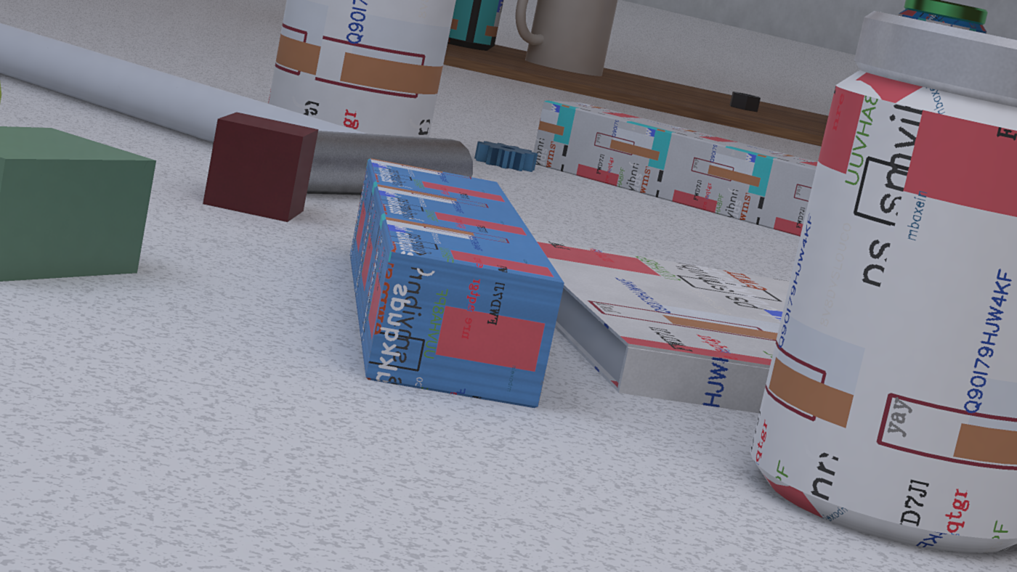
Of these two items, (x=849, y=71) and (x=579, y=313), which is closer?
(x=579, y=313)

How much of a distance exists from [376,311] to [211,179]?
234 millimetres

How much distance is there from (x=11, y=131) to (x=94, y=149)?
26 millimetres

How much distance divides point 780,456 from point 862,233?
6.0 cm

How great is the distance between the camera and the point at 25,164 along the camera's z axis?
53.8 centimetres

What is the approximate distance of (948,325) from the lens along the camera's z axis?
449mm

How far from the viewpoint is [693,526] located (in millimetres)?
442

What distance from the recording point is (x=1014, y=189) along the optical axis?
1.451ft

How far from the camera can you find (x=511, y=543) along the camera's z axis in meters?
0.403

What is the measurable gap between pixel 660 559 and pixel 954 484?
0.281 ft

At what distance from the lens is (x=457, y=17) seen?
6.065ft

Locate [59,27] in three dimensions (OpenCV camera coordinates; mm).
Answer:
(-309, -178, 1319)

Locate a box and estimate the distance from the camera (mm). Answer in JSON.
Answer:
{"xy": [676, 164], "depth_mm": 1043}

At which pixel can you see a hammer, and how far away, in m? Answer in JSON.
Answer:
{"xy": [211, 104], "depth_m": 0.891}

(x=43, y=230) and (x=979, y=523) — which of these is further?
(x=43, y=230)

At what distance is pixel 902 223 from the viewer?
17.74 inches

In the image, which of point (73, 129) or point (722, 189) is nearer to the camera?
point (73, 129)

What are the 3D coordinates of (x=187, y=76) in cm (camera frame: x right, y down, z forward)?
(-19.7, -12.8, 117.3)

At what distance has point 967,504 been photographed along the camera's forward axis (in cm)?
45.7
